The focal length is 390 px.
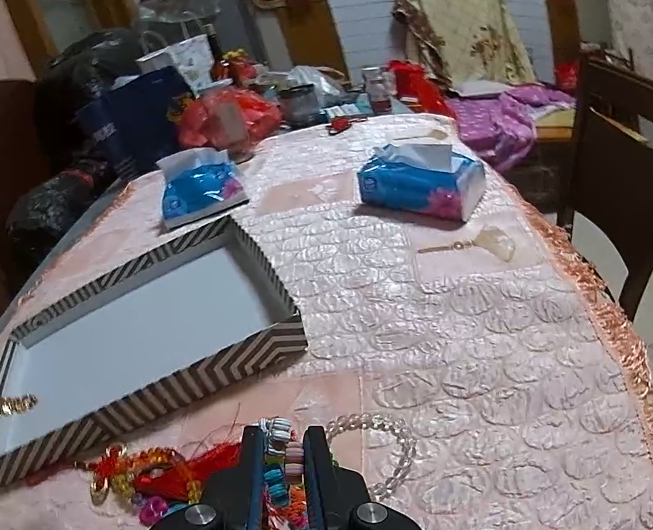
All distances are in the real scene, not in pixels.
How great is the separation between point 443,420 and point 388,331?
9.1 centimetres

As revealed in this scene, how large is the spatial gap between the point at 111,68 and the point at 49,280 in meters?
0.981

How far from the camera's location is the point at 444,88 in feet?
7.989

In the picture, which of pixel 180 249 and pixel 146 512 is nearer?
pixel 146 512

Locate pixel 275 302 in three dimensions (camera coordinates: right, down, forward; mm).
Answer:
(-46, 33, 346)

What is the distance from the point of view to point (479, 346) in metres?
0.270

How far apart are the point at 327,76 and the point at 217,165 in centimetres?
57.3

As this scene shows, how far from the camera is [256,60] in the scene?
5.850 ft

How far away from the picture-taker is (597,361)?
0.772ft

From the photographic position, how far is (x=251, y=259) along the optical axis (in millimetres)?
411

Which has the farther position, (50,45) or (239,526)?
(50,45)

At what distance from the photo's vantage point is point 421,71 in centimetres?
171.2

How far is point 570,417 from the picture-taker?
20.8cm

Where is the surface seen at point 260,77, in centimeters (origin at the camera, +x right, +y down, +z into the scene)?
(-17.3, -56.2, 103.9)

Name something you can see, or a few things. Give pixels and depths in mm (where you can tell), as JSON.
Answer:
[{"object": "pink tablecloth", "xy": [492, 347], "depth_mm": 268}, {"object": "clear bead bracelet", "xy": [388, 457]}, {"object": "multicoloured bead bracelet", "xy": [285, 488]}]

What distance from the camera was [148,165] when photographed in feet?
2.959

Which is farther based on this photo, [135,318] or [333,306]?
[135,318]

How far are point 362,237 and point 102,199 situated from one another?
0.773 m
